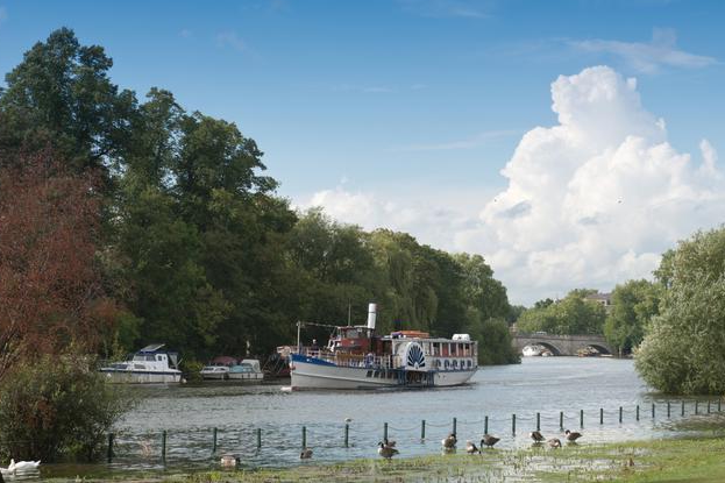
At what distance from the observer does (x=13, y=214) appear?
29.8m

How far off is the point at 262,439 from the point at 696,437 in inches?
715

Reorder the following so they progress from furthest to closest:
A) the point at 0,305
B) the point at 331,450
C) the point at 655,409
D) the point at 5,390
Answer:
the point at 655,409, the point at 331,450, the point at 5,390, the point at 0,305

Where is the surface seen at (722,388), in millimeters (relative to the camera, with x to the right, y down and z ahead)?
(24519, 10000, 73627)

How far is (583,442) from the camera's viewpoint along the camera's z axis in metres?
43.4

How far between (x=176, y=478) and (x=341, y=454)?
9.73 metres

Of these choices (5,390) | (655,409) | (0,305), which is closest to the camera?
(0,305)

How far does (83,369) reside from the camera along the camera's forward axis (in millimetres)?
35538

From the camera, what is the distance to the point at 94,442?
36833 mm

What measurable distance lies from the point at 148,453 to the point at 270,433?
426 inches

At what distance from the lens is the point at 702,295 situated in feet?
243

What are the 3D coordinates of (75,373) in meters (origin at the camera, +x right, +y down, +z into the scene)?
(-9.36, 4.28, 35.38)

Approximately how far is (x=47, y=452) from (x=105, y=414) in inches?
87.6

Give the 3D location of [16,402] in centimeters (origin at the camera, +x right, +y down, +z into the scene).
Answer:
(-1114, 518, 3505)

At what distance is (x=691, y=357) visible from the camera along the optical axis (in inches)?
2920

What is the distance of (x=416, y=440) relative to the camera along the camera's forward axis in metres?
46.5

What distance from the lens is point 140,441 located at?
143 feet

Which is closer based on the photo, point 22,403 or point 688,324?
point 22,403

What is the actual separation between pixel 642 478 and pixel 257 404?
4565 cm

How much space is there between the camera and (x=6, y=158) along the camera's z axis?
69.2m

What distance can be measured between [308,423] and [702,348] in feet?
102

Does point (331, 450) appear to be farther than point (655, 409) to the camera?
No

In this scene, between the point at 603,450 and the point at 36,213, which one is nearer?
the point at 36,213
